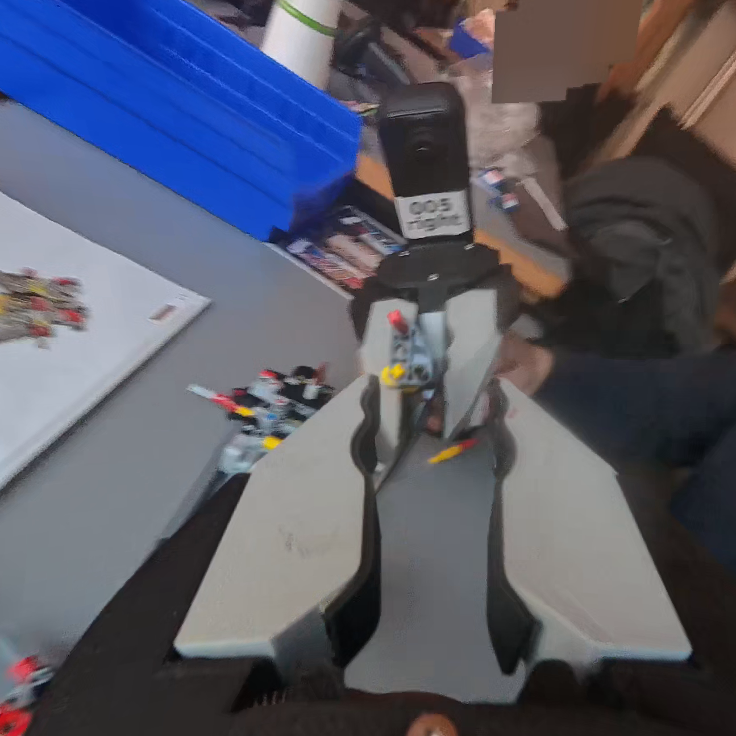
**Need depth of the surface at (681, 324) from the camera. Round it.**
101 cm.

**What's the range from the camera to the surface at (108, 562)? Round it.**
23 cm.

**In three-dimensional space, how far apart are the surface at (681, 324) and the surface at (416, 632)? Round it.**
108 cm.

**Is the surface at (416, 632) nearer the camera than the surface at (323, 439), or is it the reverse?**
The surface at (323, 439).

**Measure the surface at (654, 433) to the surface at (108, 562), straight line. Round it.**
43 cm.

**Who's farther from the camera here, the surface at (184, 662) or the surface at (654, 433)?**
The surface at (654, 433).

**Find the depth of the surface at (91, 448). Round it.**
27 cm.

